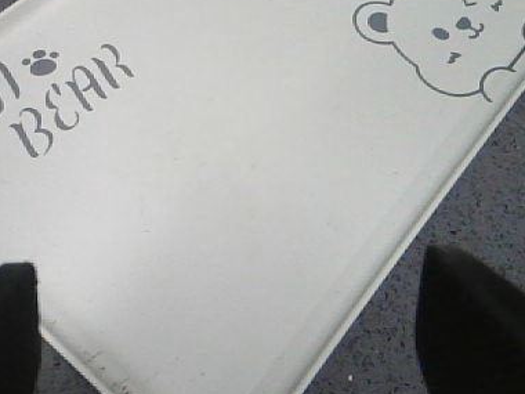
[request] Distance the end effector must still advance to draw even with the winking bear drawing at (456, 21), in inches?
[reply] Still 12.7 in.
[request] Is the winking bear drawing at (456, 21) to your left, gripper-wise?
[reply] no
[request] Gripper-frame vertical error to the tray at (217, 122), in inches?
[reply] Shift 2.7 in down.
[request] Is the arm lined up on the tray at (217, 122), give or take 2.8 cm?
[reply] no
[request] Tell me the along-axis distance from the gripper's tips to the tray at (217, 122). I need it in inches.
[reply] About 10.2 in, forward only.
